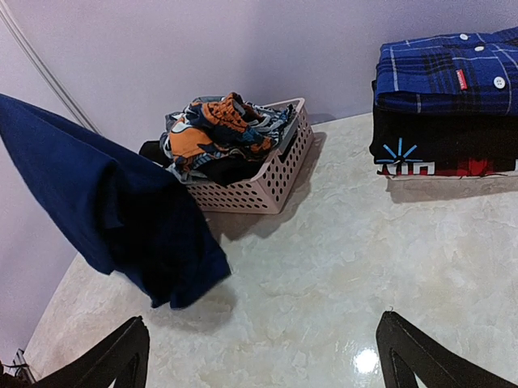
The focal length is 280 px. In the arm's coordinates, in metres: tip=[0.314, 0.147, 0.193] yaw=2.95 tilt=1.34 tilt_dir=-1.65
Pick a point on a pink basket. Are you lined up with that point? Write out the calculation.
Pink basket: at (271, 184)
Where the gripper would land if it went straight down: (358, 387)
Gap right in the image ~ -0.049 m
Gap up in the image ~ 0.270 m
Image right, in the arm's axes = (cos(yaw), sin(yaw)) = (cos(2.95), sin(2.95)) = (-0.982, 0.190)
Image up, in the arm's axes = (-sin(yaw), cos(yaw)) = (-0.190, -0.982)
Move = gap right * image right + gap up * image up = -0.049 * (-0.982, 0.190) + 0.270 * (-0.190, -0.982) = (-0.003, -0.274) m
Target = tip + move = (0.314, 0.147) + (-0.003, -0.274) = (0.311, -0.127) m
Distance to move = sqrt((-0.003)**2 + (-0.274)**2) = 0.274 m
Lined up (within 0.02 m)? 0.274 >= 0.02, so no
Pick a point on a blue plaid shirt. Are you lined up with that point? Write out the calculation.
Blue plaid shirt: at (445, 68)
Where the gripper would land if it went straight down: (358, 387)
Gap right in the image ~ 0.203 m
Gap up in the image ~ 0.219 m
Image right, in the arm's axes = (cos(yaw), sin(yaw)) = (cos(2.95), sin(2.95)) = (-0.982, 0.190)
Image up, in the arm's axes = (-sin(yaw), cos(yaw)) = (-0.190, -0.982)
Move = gap right * image right + gap up * image up = 0.203 * (-0.982, 0.190) + 0.219 * (-0.190, -0.982) = (-0.241, -0.176) m
Target = tip + move = (0.314, 0.147) + (-0.241, -0.176) = (0.073, -0.029) m
Distance to move = sqrt((-0.241)**2 + (-0.176)**2) = 0.298 m
Lined up (within 0.02 m)? 0.298 >= 0.02, so no
